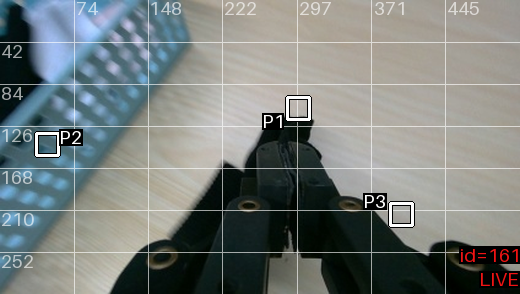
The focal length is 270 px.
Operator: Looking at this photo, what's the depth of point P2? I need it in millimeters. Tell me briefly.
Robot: Roughly 173mm from the viewpoint.
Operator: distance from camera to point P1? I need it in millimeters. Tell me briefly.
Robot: Point P1 sits about 238mm away.
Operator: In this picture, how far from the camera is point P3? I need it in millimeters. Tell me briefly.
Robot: Close to 196mm.
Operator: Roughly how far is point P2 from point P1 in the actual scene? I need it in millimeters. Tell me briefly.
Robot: The distance is about 188mm.
